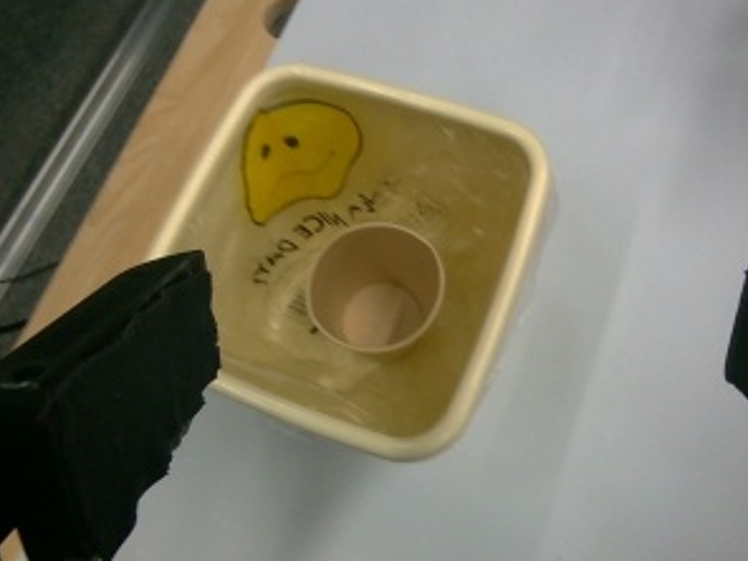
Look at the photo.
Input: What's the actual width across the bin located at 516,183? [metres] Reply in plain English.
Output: Width-wise, the bin located at 516,183 comes in at 0.159 metres.
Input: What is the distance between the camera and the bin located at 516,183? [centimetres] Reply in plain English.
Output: The range from the camera to the bin located at 516,183 is 26.5 centimetres.
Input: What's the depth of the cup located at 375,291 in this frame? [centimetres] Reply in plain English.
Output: In this image, the depth of the cup located at 375,291 is roughly 37.8 centimetres.
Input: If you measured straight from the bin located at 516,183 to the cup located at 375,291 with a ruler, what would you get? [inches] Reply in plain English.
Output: A string stretched from the bin located at 516,183 to the cup located at 375,291 would measure 5.9 inches.
